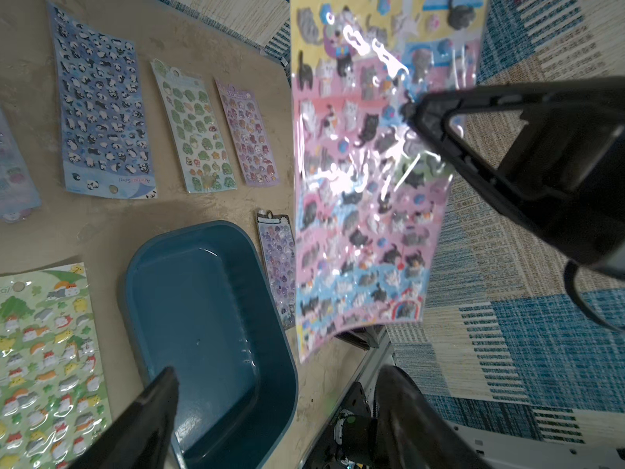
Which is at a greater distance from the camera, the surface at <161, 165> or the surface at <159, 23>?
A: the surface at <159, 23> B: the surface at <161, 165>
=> A
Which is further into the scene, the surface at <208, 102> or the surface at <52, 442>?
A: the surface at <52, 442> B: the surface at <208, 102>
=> B
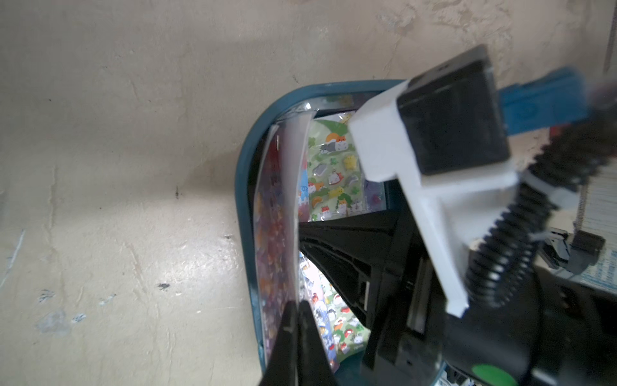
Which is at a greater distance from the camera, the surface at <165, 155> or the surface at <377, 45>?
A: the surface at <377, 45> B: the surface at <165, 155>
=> A
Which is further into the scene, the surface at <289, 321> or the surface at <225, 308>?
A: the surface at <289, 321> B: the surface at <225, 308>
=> B
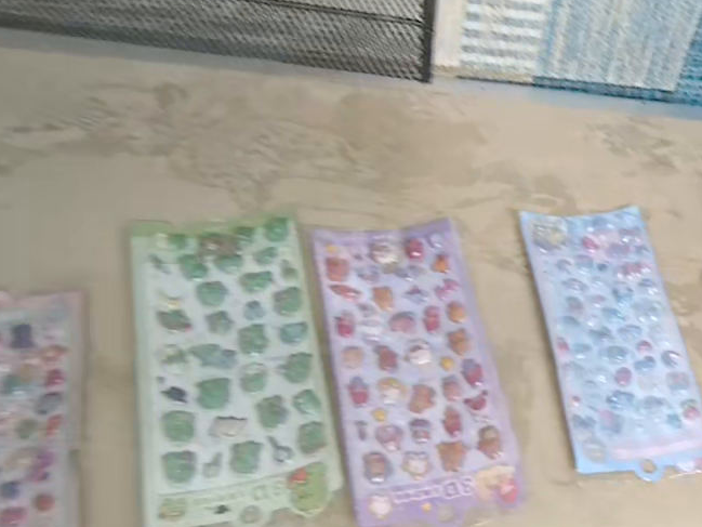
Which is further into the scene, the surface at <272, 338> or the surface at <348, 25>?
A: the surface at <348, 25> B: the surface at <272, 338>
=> A
